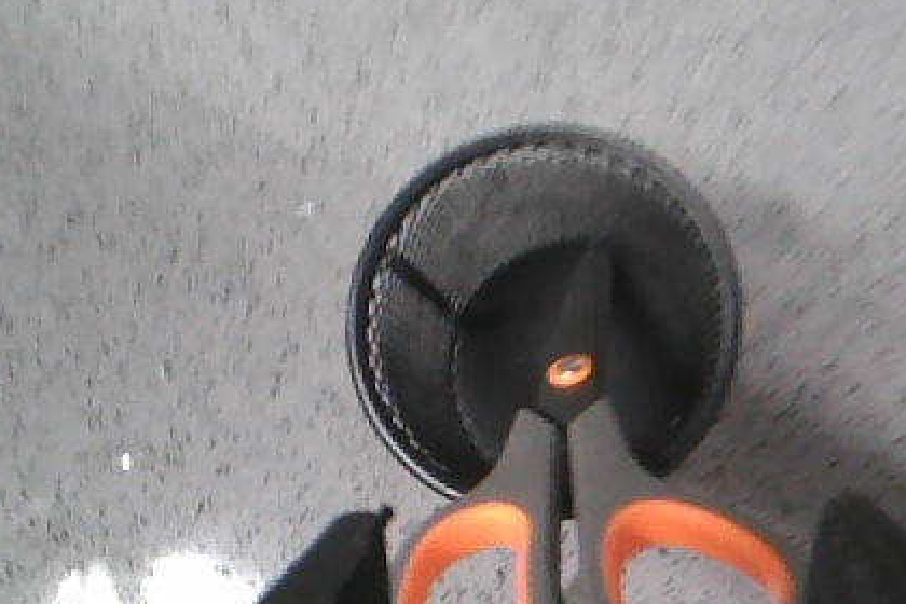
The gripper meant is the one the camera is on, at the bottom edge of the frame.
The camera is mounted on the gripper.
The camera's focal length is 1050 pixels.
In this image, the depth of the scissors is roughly twenty-two centimetres.
